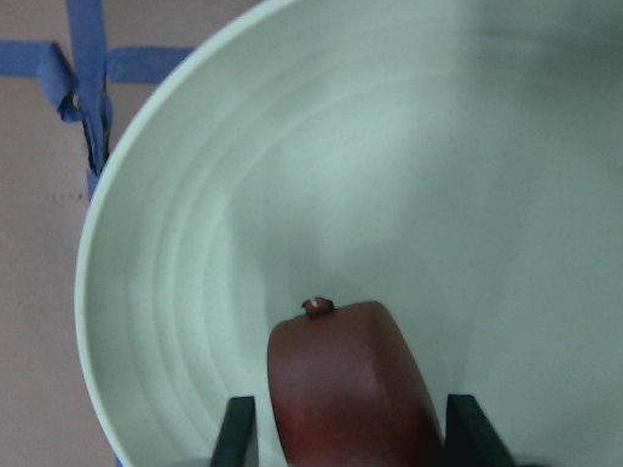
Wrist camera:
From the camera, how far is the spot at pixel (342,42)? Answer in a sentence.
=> The spot at pixel (342,42) has a depth from the camera of 129mm.
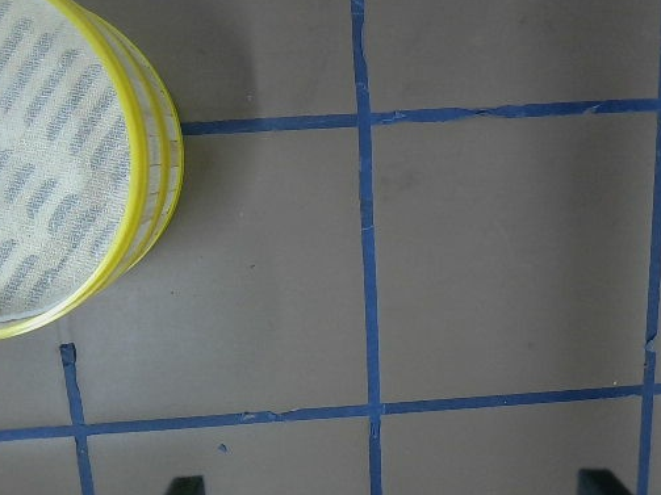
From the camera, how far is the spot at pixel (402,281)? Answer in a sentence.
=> The spot at pixel (402,281) has a depth from the camera of 495mm.
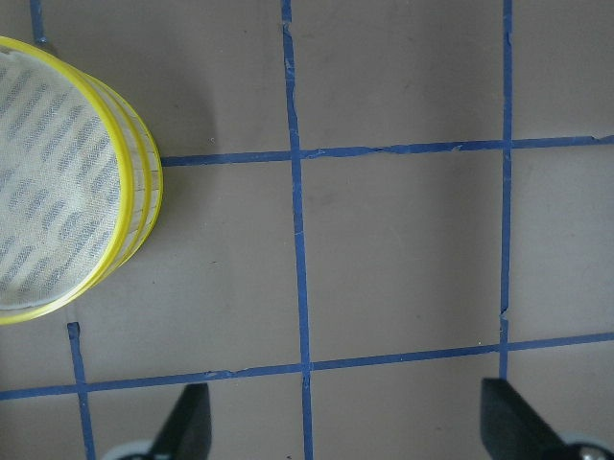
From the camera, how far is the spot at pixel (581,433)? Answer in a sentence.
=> The spot at pixel (581,433) has a depth from the camera of 561mm.
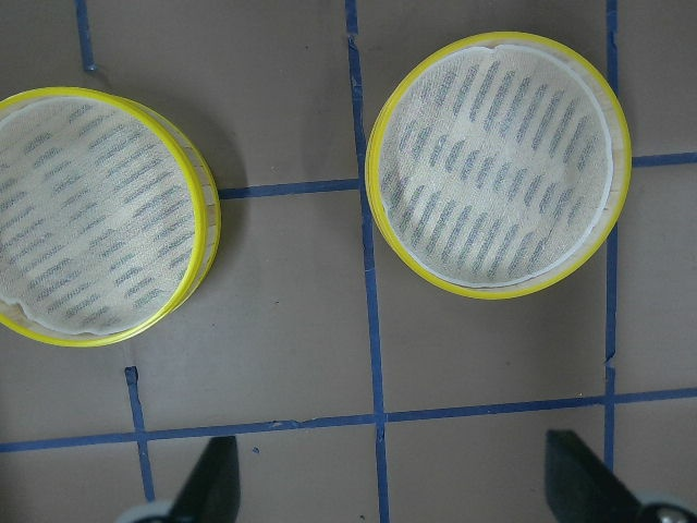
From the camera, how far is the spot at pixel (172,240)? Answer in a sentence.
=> The spot at pixel (172,240) has a depth from the camera of 461mm.
